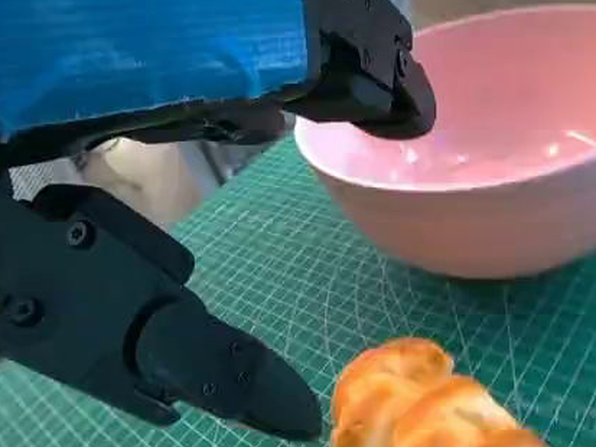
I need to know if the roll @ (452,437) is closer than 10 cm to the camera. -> No.
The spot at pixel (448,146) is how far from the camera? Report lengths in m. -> 0.364 m.
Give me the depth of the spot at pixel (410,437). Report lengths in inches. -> 7.6 in.
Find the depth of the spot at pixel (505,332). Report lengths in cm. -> 27.5 cm.
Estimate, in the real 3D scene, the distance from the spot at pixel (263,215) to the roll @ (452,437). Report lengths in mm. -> 268 mm.
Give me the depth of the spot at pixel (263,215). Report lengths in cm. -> 43.5 cm.
